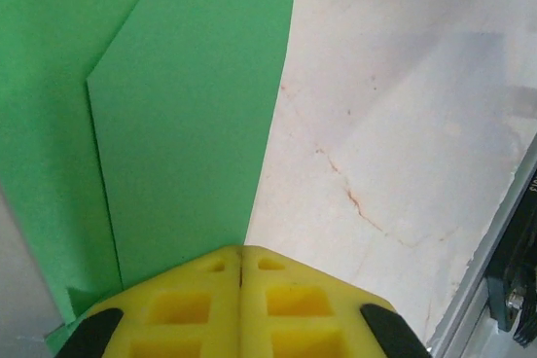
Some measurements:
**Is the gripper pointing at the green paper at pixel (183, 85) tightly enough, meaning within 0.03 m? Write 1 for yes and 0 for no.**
0

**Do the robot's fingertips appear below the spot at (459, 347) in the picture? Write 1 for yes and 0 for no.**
0

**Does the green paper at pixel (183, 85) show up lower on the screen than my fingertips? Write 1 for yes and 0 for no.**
0

